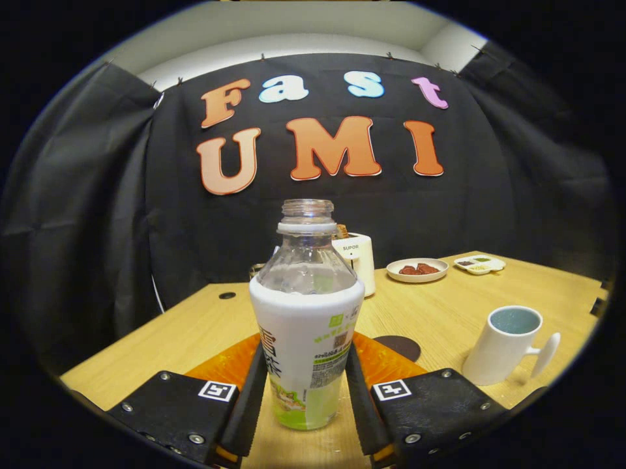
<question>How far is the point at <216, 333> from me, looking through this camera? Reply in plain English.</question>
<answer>The distance from the camera to the point at <216, 333> is 33.4 cm.</answer>
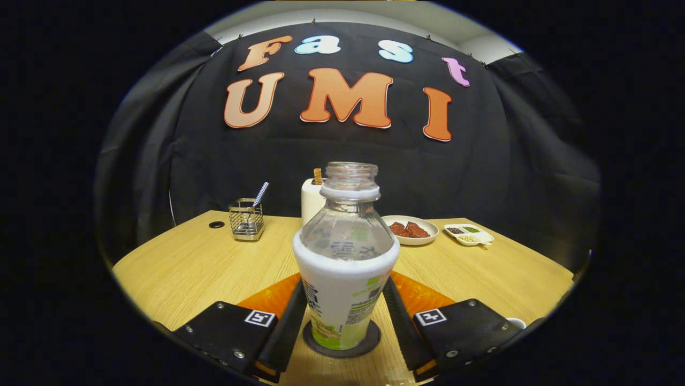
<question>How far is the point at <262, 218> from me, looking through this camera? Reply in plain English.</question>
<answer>The distance from the camera to the point at <262, 218> is 42.3 cm.</answer>
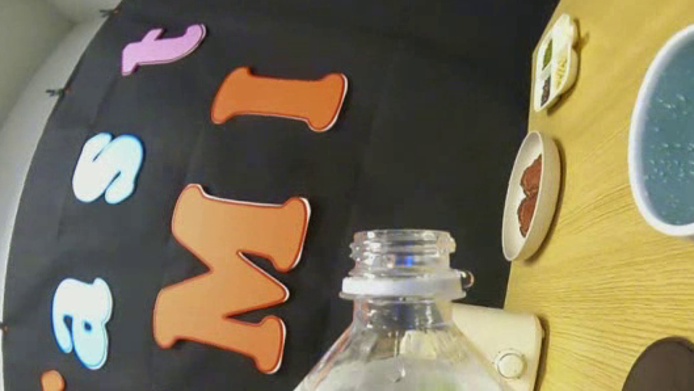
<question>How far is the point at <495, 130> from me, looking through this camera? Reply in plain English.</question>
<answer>The distance from the camera to the point at <495, 130> is 76.6 cm.</answer>
